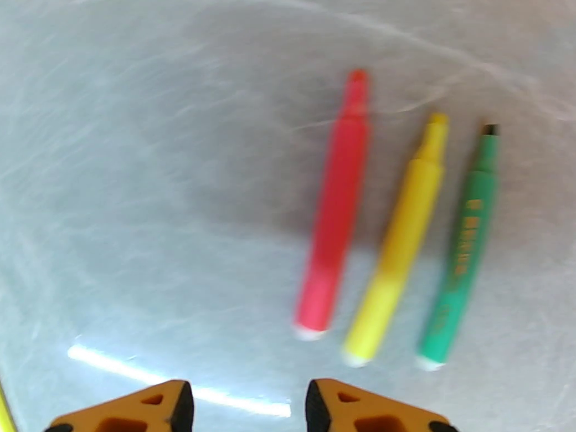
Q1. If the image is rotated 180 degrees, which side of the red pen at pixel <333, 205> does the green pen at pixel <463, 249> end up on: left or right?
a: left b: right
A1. a

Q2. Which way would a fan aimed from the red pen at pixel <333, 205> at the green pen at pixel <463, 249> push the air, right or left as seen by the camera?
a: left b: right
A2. b

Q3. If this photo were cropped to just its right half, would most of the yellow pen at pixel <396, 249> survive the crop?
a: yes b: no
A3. a

